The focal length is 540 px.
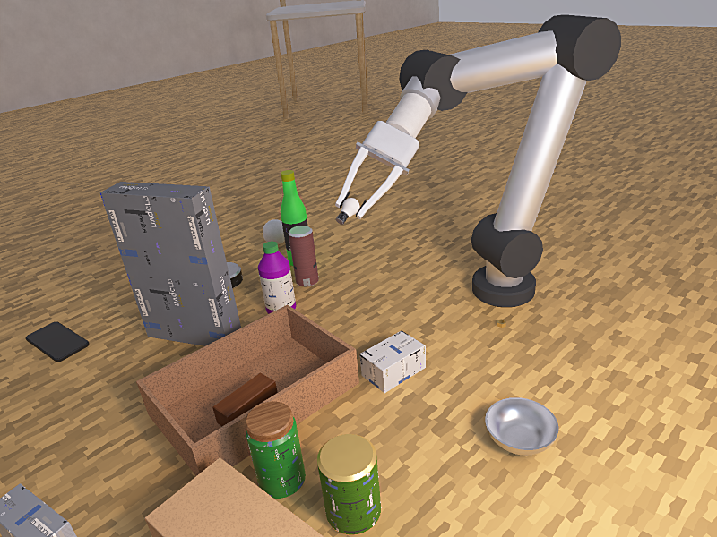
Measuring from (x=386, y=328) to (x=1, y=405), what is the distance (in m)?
0.711

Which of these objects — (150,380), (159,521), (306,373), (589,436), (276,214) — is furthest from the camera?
(276,214)

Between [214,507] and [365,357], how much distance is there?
0.352 meters

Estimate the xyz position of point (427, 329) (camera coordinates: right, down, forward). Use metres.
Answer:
(0.136, 0.120, 1.066)

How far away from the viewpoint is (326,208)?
162.3 centimetres

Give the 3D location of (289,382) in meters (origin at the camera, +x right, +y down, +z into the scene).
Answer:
(-0.122, 0.201, 0.958)

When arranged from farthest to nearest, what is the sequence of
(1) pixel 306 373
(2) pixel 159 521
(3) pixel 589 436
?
(1) pixel 306 373 → (3) pixel 589 436 → (2) pixel 159 521

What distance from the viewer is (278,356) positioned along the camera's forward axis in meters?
1.024

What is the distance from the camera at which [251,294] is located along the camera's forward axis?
123.0cm

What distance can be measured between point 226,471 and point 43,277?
3.110 ft

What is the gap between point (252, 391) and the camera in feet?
2.916

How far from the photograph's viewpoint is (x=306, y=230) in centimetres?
119.0

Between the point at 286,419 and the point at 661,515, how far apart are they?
1.619 ft

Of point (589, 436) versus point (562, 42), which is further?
point (562, 42)

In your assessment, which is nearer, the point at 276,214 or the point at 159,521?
the point at 159,521

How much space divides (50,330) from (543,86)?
110.0 cm

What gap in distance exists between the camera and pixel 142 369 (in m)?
1.027

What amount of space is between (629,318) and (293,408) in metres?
0.666

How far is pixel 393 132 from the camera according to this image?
98.7 centimetres

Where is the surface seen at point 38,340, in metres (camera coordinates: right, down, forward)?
(-0.659, 0.149, 1.122)

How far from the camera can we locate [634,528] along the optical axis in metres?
0.677

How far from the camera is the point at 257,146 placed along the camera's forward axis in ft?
7.368

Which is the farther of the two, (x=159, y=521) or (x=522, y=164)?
(x=522, y=164)
